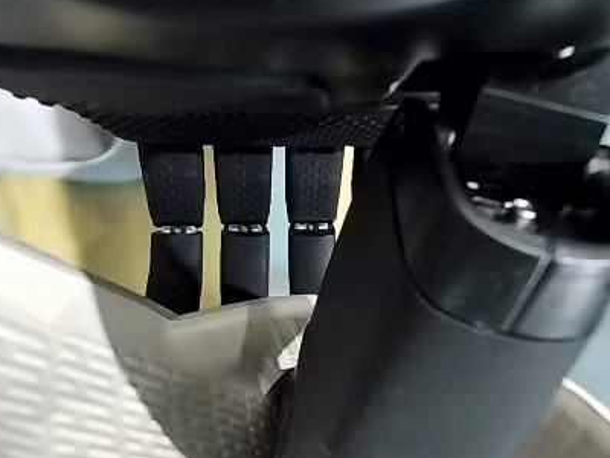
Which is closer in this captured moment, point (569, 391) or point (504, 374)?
point (504, 374)

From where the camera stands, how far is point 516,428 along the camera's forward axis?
69mm

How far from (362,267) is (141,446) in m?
0.05

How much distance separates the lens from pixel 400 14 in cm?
5.1

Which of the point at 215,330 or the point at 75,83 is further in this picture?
the point at 215,330

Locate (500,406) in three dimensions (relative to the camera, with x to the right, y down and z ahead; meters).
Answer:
(0.027, 0.025, 0.065)

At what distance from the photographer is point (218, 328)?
0.10 meters

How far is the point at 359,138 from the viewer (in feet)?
0.29

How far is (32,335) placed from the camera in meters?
0.08

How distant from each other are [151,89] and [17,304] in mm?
46

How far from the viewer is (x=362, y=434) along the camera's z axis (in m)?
0.07

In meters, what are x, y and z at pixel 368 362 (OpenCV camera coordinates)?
(0.009, 0.019, 0.065)

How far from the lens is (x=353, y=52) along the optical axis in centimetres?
5.5

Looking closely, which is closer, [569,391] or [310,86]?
[310,86]

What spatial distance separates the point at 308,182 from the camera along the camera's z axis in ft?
0.47

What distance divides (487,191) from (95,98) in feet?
0.18

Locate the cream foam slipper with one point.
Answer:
(11, 125)

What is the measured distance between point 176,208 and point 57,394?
70 mm
